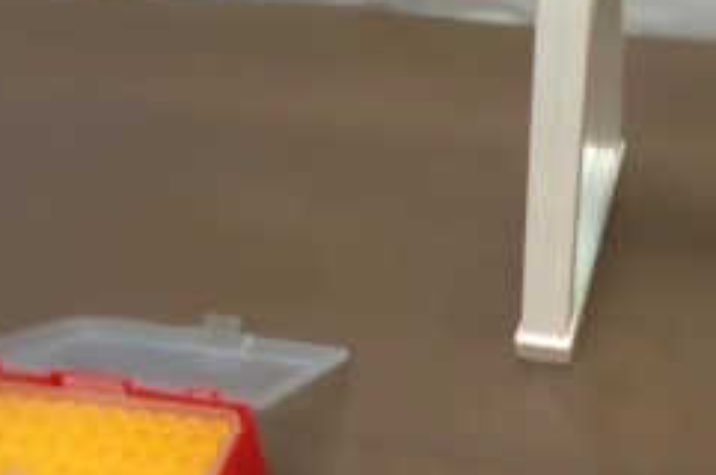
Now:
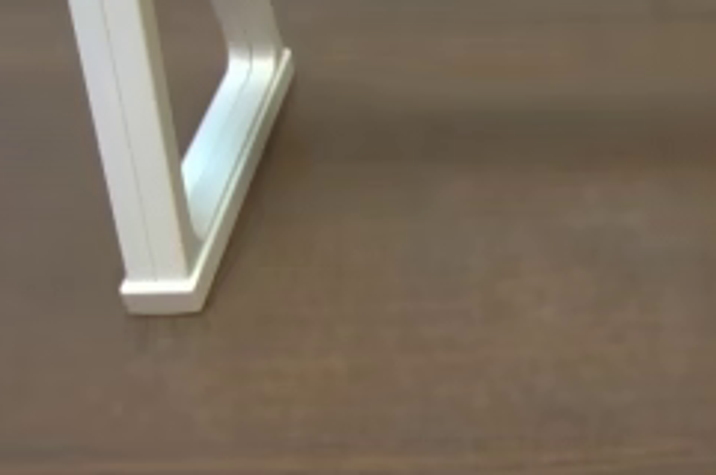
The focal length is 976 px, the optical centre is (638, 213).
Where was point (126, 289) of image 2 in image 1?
[519, 338]
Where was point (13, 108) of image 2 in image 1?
[410, 163]
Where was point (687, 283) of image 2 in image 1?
out of view
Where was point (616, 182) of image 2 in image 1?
out of view
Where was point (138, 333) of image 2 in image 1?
[522, 375]
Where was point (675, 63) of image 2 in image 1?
out of view
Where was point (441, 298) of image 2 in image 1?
out of view
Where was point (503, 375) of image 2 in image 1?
out of view
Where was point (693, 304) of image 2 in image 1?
out of view
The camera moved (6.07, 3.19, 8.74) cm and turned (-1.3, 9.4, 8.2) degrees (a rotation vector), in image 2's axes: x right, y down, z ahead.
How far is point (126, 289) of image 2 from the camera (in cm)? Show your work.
Same point in image 1: (519, 338)
Lens distortion: small
Without the rotation = (519, 338) rotated by (1.3, -9.4, -8.2) degrees = (371, 347)
Parallax in x = 371 − 126 = 245 px
Pixels from centre = 371 − 638 = -267 px
Depth = (focal length × move right − pixels from centre × move ahead) / parallax = (976 × 6.07 − (-267) × 8.74) / 245 = (5924.32 − (-2333.58)) / 245 = 8257.9 / 245 = 33.7 cm
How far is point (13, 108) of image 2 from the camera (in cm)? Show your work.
Same point in image 1: (410, 163)
Lens distortion: small
Without the rotation = (410, 163) rotated by (1.3, -9.4, -8.2) degrees = (226, 184)
Parallax in x = 226 − 13 = 213 px
Pixels from centre = 226 − 638 = -412 px
Depth = (focal length × move right − pixels from centre × move ahead) / parallax = (976 × 6.07 − (-412) × 8.74) / 213 = (5924.32 − (-3600.88)) / 213 = 9525.2 / 213 = 44.7 cm
